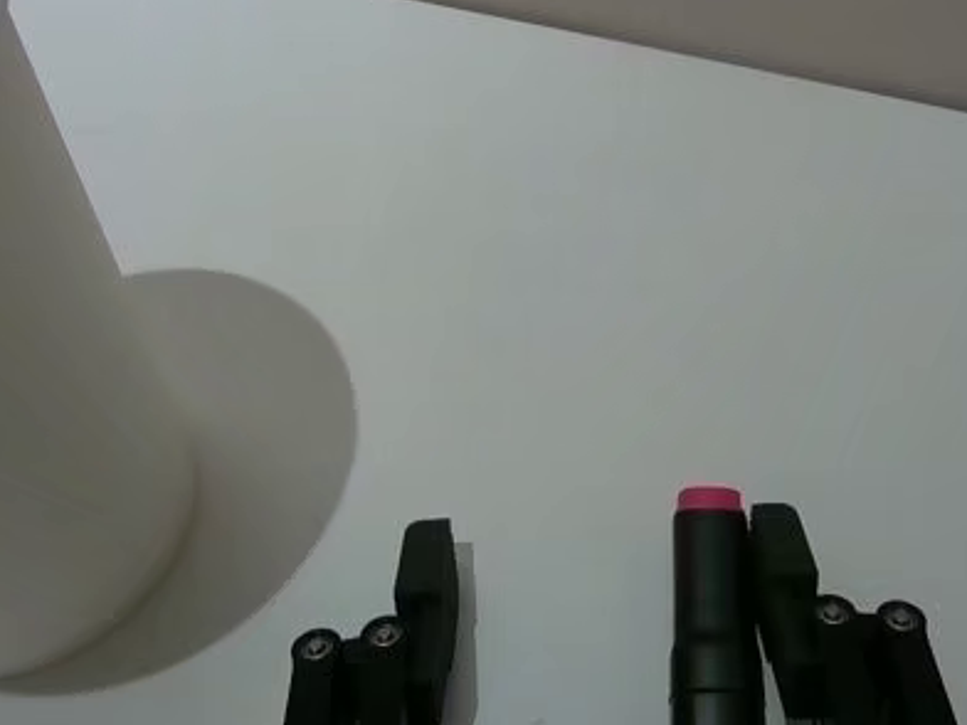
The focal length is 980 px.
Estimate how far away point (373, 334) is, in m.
0.220
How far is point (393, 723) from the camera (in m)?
0.129
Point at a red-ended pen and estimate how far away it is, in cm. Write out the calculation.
Location: (716, 671)
Opposite edges: (674, 621), (753, 621)
Span in the image = 753 - 674 = 79 px
True span: about 1.2 cm
Depth = focal length * true span / span in the image = 980 * 1.2 / 79 = 14.9 cm
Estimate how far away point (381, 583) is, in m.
0.185
